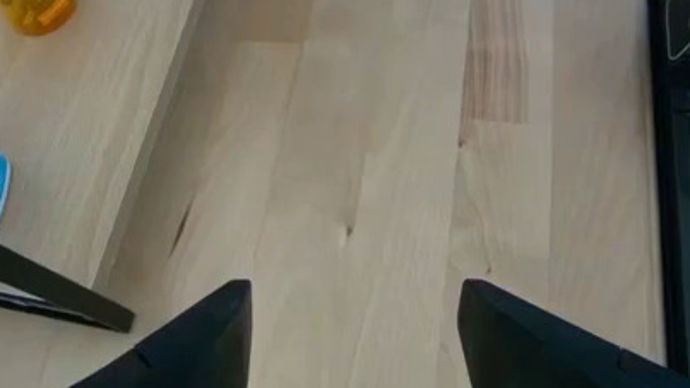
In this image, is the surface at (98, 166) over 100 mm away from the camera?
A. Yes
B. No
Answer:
A
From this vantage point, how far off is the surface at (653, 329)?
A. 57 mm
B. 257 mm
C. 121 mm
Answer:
B
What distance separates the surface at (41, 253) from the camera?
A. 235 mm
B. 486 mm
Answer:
A
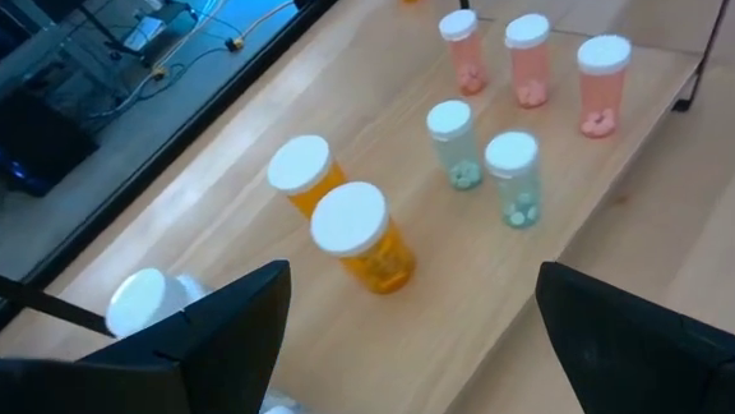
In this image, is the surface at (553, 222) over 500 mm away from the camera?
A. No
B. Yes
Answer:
A
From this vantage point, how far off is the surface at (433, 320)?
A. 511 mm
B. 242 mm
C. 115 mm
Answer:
B
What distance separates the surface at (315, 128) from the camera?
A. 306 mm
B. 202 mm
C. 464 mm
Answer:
C
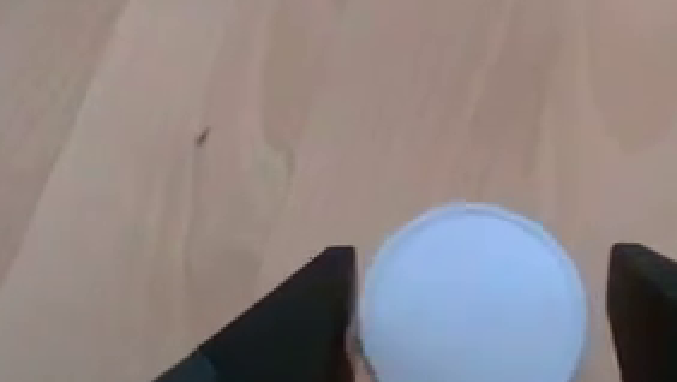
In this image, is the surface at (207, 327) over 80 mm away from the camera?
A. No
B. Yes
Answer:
B
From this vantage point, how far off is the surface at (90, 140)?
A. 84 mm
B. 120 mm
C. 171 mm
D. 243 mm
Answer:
C
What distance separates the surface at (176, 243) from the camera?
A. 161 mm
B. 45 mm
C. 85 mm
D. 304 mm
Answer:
A
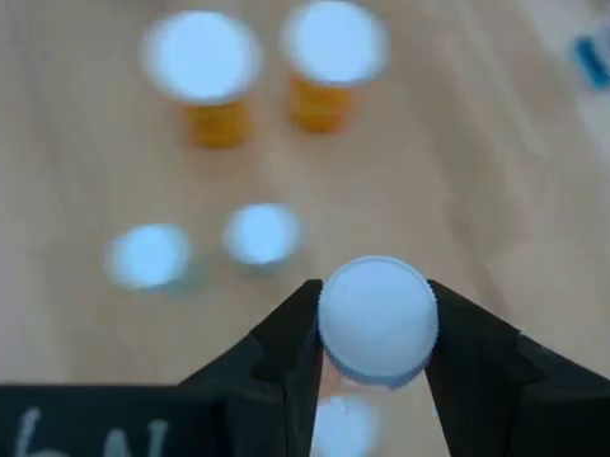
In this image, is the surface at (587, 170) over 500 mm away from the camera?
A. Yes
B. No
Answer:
B
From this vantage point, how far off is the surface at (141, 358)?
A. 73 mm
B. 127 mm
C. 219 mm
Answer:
C
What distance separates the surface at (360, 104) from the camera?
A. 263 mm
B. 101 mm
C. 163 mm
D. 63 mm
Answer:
A
